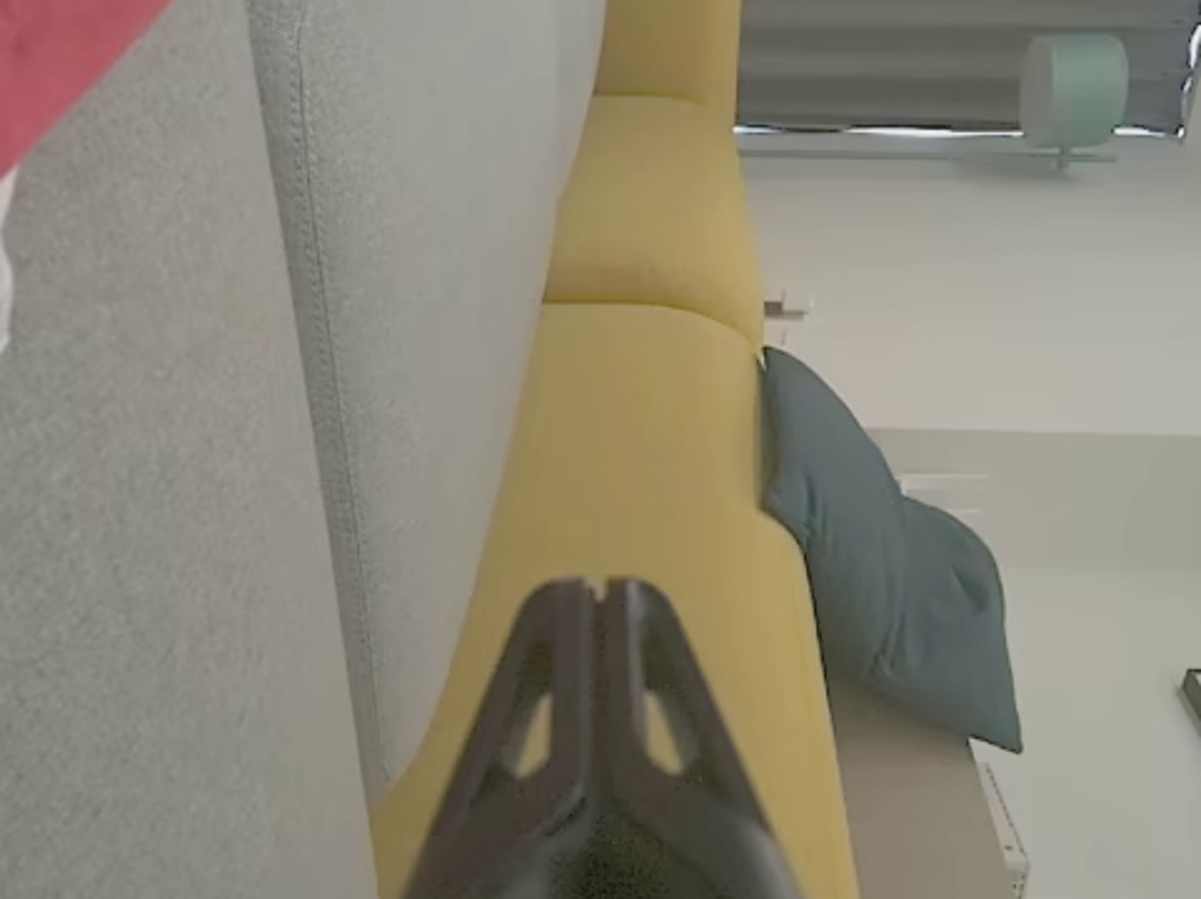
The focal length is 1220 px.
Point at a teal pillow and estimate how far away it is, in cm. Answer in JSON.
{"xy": [905, 573], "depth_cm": 143.2}
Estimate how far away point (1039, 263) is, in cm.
280.0
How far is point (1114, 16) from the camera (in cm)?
357.4
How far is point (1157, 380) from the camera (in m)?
2.276
